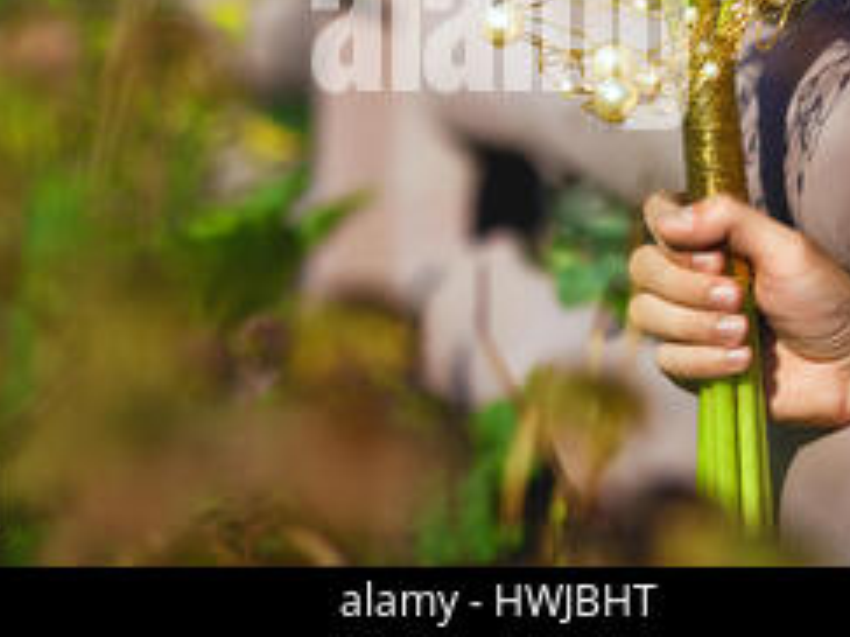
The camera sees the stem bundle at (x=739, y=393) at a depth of 81 centimetres.
